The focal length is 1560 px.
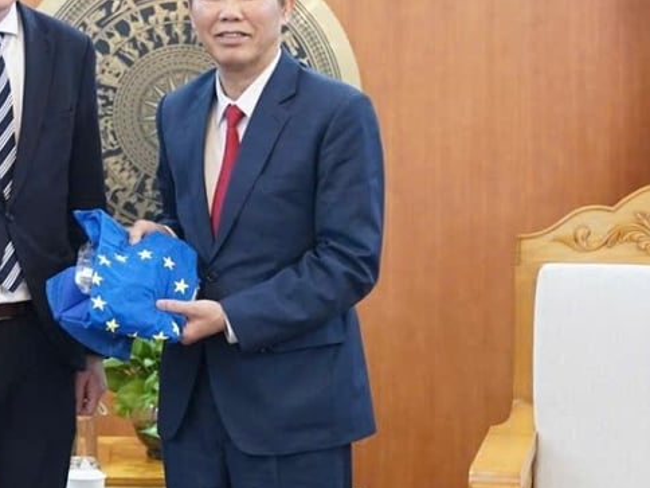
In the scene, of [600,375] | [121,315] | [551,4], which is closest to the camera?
[121,315]

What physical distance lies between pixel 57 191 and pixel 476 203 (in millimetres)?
2046

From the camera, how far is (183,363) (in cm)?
226

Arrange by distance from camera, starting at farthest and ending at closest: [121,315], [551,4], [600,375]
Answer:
[551,4]
[600,375]
[121,315]

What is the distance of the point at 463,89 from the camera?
13.7ft

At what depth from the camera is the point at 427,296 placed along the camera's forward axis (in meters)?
4.23

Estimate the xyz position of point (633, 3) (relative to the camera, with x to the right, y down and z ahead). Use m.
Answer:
(0.81, -0.63, 4.20)

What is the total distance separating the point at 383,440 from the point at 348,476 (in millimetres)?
1950

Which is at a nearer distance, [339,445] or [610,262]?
[339,445]

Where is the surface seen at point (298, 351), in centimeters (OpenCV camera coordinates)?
(-4, 15, 221)

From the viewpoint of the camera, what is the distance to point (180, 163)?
7.56ft

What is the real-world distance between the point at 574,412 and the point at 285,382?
85 cm

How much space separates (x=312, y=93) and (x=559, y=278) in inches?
33.7

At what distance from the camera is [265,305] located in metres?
2.14

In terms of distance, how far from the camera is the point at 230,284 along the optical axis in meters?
2.21

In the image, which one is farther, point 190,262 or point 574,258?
point 574,258

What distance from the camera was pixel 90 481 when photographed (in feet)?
9.36

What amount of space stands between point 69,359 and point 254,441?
34 centimetres

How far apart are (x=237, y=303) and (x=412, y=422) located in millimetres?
2173

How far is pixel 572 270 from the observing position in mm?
2918

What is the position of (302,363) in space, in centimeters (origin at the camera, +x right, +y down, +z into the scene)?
(-3, 17, 222)

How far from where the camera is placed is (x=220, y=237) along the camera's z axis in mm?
2221

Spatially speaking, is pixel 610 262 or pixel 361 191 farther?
pixel 610 262
